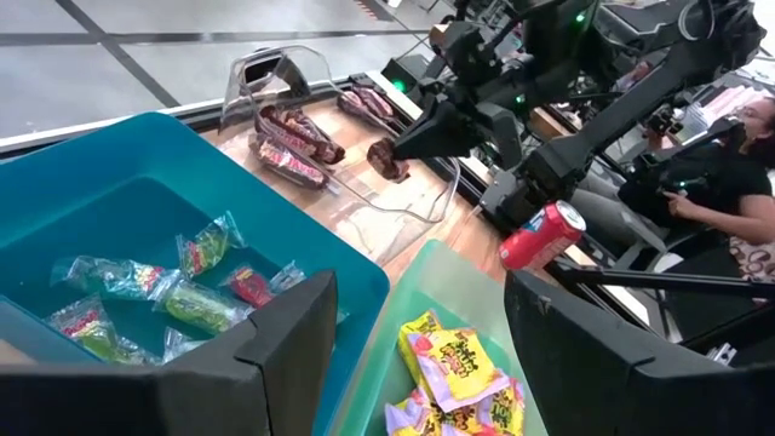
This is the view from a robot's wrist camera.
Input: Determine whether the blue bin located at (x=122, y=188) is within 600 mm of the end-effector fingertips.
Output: Yes
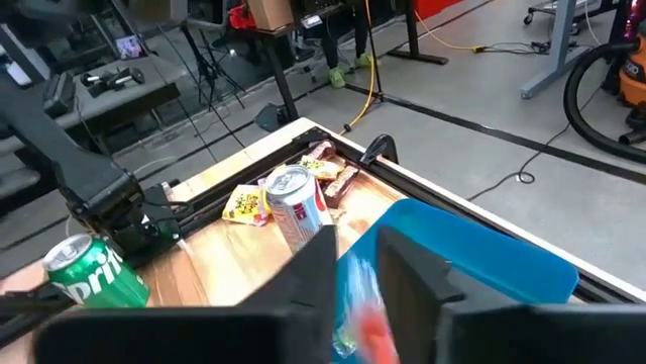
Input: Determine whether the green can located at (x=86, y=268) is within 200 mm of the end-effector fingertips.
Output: No
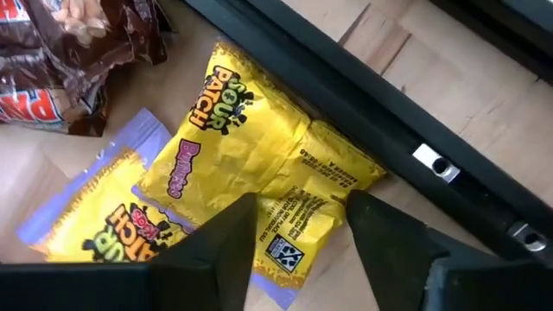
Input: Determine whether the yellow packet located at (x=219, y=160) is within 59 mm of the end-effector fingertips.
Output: Yes
